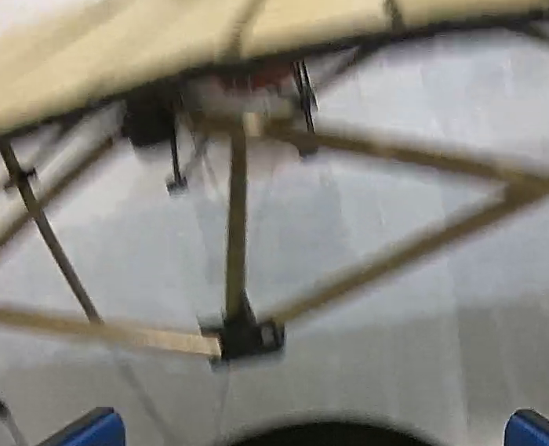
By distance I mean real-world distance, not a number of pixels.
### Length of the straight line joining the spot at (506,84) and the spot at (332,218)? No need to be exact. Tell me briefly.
About 68 cm.

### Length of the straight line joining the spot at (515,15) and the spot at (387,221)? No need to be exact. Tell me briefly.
About 82 cm.

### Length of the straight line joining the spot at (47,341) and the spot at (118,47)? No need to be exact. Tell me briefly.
About 81 cm.

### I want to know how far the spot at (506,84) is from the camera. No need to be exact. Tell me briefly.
That's 137 cm.

